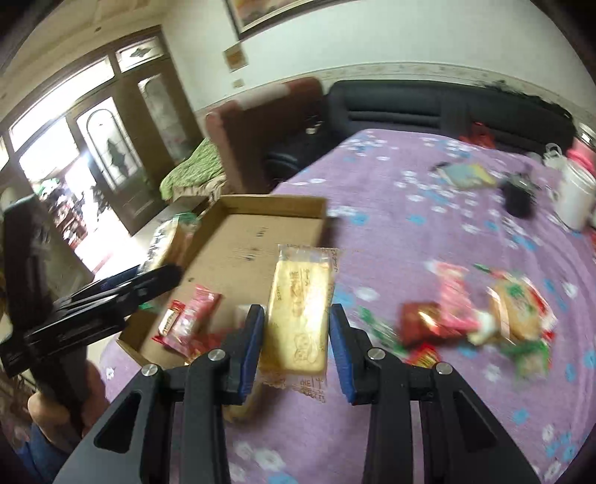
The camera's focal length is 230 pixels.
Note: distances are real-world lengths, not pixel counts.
A straight line from the spot at (451, 235) to the spot at (180, 172) would be 240 cm long.
The spot at (427, 242) lies at roughly 26 cm from the camera.
Of the spot at (180, 172) and the spot at (244, 238), the one farther from the camera is the spot at (180, 172).
The spot at (140, 222) has a depth from the camera of 249 cm.
The spot at (451, 235) appears at a camera distance of 26 cm.
